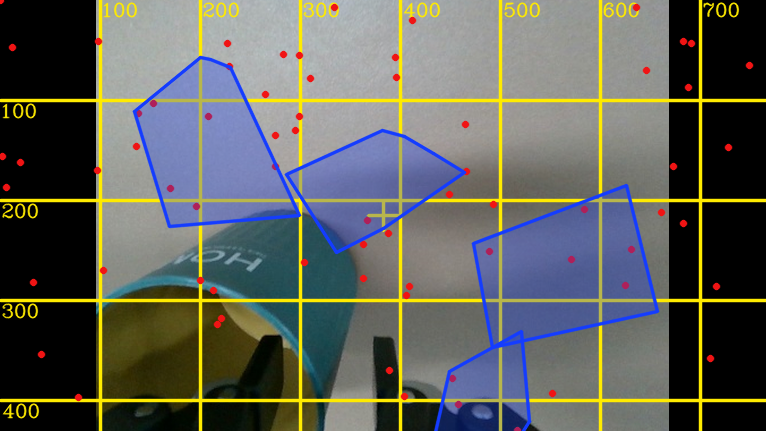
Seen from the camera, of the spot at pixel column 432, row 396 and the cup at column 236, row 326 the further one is the cup at column 236, row 326.
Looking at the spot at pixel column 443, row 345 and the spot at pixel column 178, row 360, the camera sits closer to the spot at pixel column 178, row 360.
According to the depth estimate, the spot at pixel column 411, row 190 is 208 millimetres from the camera.
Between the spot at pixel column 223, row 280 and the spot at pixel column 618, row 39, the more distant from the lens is the spot at pixel column 618, row 39.
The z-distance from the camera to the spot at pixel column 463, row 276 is 215 millimetres.
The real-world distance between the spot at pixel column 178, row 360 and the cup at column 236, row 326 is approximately 41 millimetres.
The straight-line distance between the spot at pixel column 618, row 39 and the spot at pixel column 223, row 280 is 182 millimetres.
